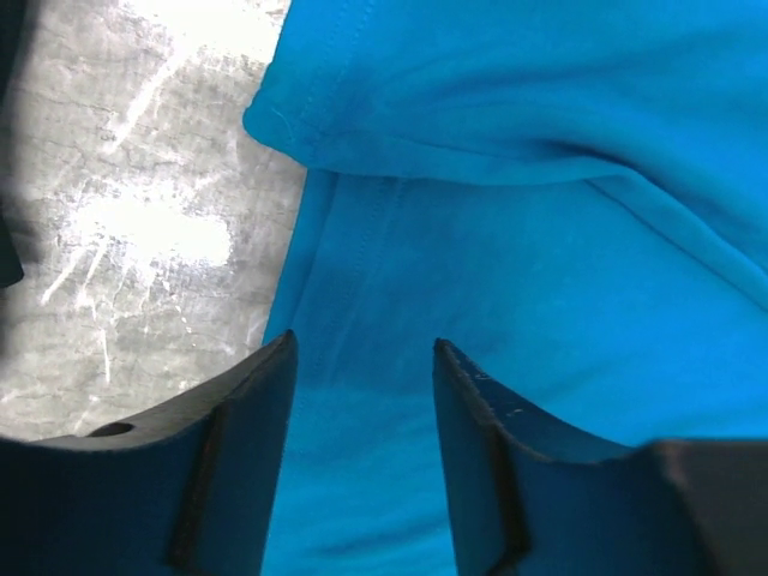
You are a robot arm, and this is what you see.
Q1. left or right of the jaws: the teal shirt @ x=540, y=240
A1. right

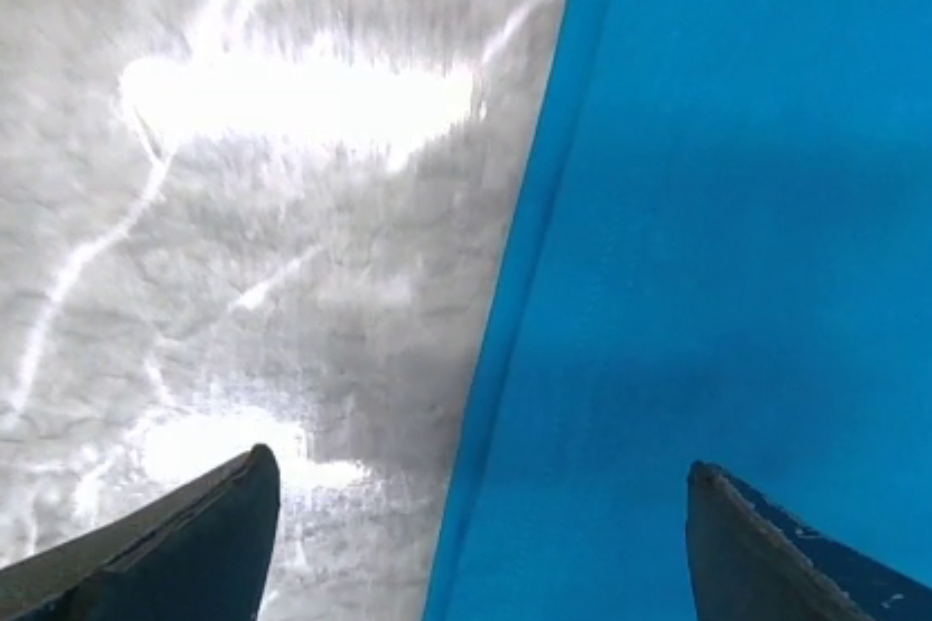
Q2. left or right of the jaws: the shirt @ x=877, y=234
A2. right

